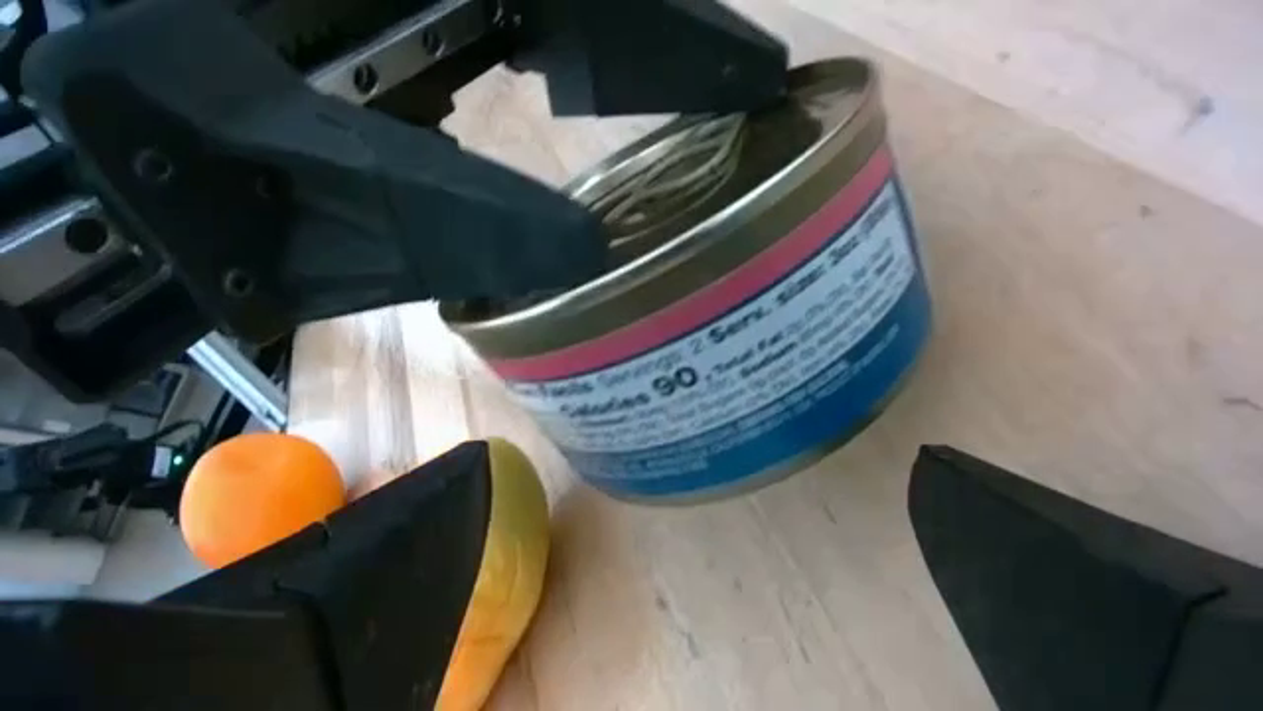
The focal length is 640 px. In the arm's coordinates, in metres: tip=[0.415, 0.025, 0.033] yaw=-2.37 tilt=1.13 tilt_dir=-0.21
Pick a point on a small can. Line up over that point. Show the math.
Small can: at (699, 372)
Where the gripper would land: (698, 470)
Gap right in the image ≈ 0.012 m
Gap up in the image ≈ 0.009 m
Image right, in the arm's axes = (cos(yaw), sin(yaw)) = (cos(-2.37), sin(-2.37)) = (-0.717, -0.697)
Image up, in the arm's axes = (-sin(yaw), cos(yaw)) = (0.697, -0.717)
Move = gap right × image right + gap up × image up = 0.012 × (-0.717, -0.697) + 0.009 × (0.697, -0.717) = (-0.002, -0.015) m
Target = tip + move = (0.415, 0.025) + (-0.002, -0.015) = (0.413, 0.010) m
Length of the move = √((-0.002)² + (-0.015)²) = 0.015 m
Lined up to begin with (within 0.02 m)? 0.015 < 0.02, so yes
